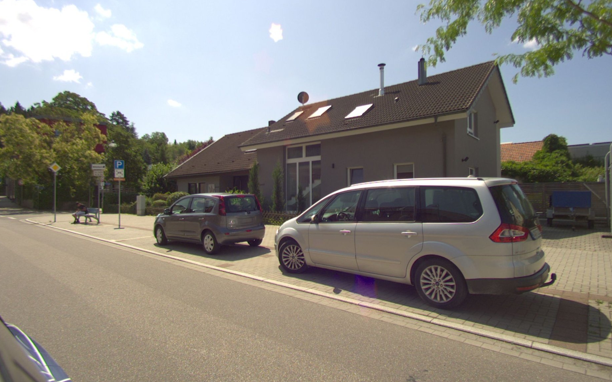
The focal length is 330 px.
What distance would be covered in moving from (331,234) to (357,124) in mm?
11753

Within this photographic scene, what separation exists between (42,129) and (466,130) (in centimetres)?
4253

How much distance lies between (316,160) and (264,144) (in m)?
3.35

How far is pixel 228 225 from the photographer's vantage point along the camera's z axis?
8.29m

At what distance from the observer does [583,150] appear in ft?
124

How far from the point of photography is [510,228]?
3.92 meters

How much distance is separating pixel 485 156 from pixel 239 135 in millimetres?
22456

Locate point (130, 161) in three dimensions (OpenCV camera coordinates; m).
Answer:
(-16.63, -2.70, 30.90)

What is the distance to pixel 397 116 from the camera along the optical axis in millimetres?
15066

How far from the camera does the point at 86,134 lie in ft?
127

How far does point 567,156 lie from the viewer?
33821 millimetres

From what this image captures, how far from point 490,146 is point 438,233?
17.5m

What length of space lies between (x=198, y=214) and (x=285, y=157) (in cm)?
1151

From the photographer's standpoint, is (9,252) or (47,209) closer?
(9,252)

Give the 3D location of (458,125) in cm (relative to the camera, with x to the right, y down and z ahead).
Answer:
(650, -271, 1422)

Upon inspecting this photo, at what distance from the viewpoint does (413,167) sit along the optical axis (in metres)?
15.1

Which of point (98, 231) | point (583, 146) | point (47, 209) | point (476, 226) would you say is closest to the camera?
point (476, 226)

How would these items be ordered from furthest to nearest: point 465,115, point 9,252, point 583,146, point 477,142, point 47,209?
1. point 583,146
2. point 47,209
3. point 477,142
4. point 465,115
5. point 9,252

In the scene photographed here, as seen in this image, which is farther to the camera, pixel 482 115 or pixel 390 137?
pixel 482 115

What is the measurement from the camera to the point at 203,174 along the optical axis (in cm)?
2509

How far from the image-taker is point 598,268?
256 inches

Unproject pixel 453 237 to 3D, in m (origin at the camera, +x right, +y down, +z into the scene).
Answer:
(1.87, 0.57, 4.24)

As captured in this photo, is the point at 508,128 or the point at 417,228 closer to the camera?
the point at 417,228
